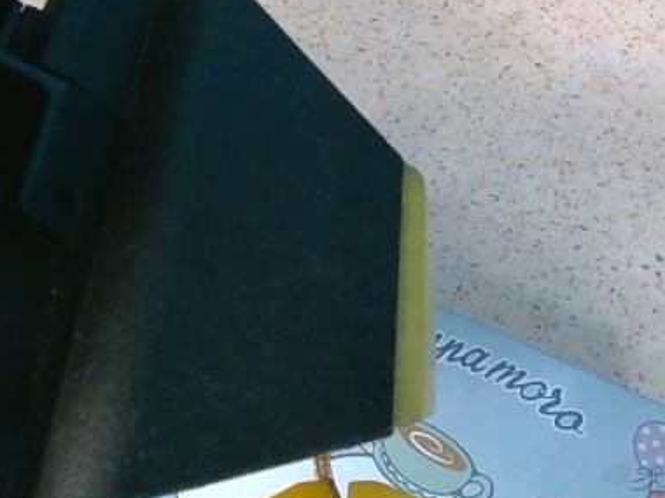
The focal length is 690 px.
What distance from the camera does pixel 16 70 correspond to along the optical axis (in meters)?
0.06

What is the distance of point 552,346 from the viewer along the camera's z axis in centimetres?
30.9

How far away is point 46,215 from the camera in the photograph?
2.47 inches

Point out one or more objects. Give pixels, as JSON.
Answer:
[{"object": "key", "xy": [326, 463]}]

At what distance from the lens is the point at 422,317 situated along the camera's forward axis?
8.6 cm

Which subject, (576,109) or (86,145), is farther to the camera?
(576,109)

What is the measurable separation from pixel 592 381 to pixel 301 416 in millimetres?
179

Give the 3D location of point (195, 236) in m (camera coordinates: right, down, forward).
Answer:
(-0.013, -0.001, 0.065)

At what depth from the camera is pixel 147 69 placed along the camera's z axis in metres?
0.07

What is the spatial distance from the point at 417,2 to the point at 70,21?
38.8cm

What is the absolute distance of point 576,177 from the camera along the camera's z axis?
1.161 ft

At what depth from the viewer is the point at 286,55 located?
80mm

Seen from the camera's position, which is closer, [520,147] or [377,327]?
[377,327]

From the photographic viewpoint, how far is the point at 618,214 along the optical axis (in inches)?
13.44

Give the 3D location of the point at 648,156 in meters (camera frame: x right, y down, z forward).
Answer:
(0.166, -0.048, 0.358)

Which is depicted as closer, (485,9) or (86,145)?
(86,145)

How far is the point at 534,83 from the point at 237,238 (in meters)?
0.35

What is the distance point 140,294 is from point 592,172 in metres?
0.33
